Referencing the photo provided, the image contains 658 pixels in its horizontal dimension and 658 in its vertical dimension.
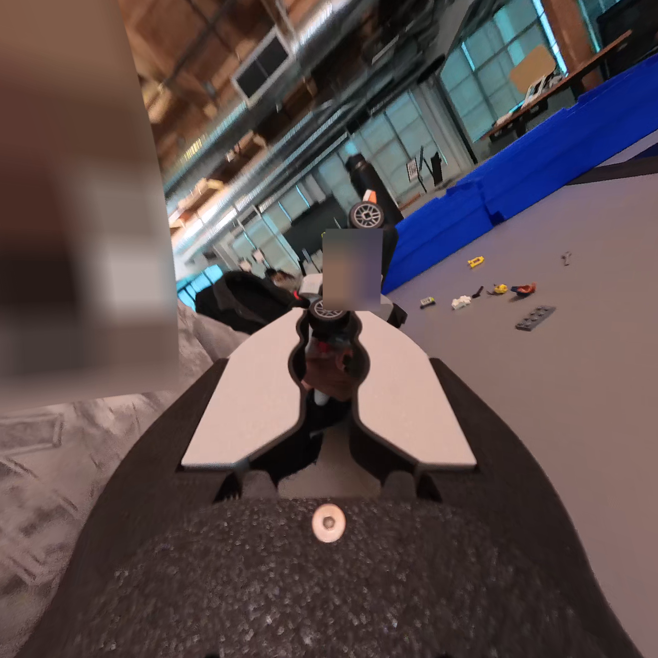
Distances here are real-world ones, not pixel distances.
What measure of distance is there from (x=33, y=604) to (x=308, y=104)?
20.001ft

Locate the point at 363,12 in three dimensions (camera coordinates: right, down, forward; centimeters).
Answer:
(36.5, -335.2, 292.4)

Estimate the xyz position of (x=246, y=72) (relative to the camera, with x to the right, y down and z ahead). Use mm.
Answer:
(-876, -2730, 2935)

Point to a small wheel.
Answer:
(326, 313)

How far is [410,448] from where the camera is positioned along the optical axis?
0.066 meters

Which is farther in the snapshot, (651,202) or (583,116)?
(583,116)

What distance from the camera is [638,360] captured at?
0.172 m

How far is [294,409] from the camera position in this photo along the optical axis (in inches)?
2.99

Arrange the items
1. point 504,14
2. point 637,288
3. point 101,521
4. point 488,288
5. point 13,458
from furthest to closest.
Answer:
point 504,14 > point 488,288 > point 637,288 > point 13,458 > point 101,521

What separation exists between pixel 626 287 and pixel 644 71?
18.75 inches

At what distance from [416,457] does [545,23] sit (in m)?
7.324

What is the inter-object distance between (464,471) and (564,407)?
0.166 meters

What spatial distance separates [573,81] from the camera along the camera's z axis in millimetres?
2292

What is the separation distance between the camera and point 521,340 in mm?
248

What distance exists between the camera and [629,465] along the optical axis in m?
0.134

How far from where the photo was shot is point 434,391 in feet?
0.267

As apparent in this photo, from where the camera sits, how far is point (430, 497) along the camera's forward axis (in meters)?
0.062

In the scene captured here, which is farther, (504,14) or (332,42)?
(504,14)
